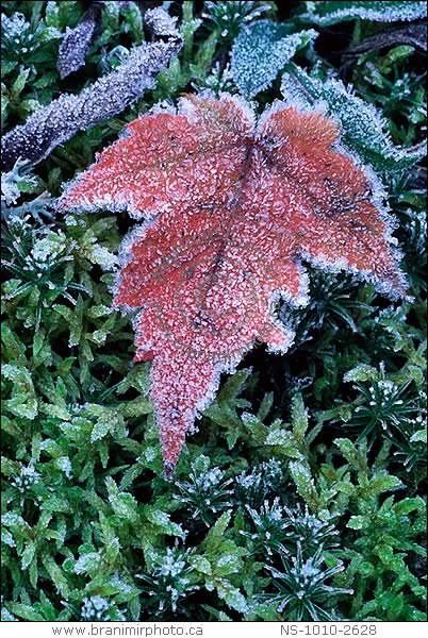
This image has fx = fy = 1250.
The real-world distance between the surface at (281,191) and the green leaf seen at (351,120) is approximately 2.3 cm.
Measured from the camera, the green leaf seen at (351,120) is 23.2 cm away.
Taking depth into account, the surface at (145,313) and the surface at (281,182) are 3.4 cm apart.
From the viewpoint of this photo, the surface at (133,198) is 21.8 cm away.
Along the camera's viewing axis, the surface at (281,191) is 22.0 cm out.
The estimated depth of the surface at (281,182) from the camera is 22.1 cm.
